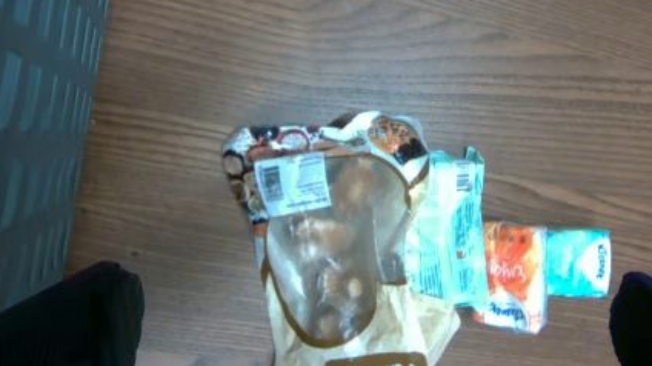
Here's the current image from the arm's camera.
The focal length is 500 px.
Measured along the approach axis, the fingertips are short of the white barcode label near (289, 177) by 21 cm.
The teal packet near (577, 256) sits 36 cm from the gripper's fingertips.
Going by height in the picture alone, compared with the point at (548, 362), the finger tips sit higher.
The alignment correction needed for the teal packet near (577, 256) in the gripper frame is 16 cm right and 20 cm down.
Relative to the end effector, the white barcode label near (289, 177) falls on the left.
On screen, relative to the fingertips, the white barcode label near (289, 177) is higher.
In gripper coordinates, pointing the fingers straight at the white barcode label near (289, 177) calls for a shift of 6 cm left and 11 cm down.
